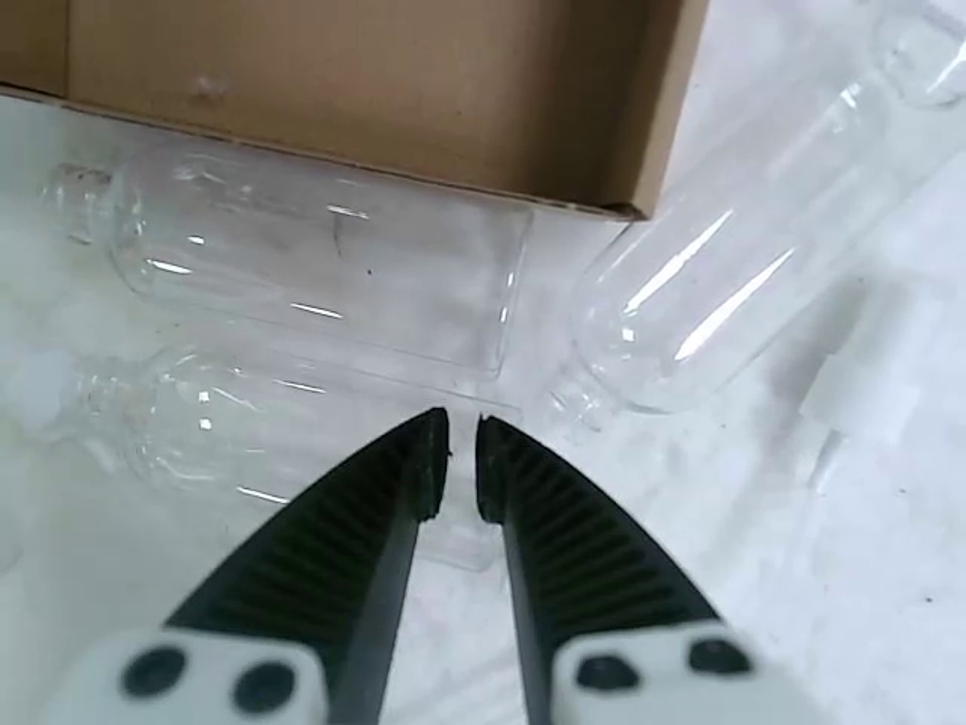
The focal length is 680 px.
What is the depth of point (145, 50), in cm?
18.3
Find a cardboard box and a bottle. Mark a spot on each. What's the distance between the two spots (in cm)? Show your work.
Cardboard box: at (532, 98), depth ≈ 18.4 cm
Bottle: at (686, 298), depth ≈ 19.5 cm
Difference across the image ≈ 6.9 cm
Depth difference = 19.5 - 18.4 = 1.1 cm
Distance = √(difference across the image² + depth difference²) = √(6.9² + 1.1²) = 7.0 cm
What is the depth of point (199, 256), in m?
0.190
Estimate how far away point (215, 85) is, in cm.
18.4
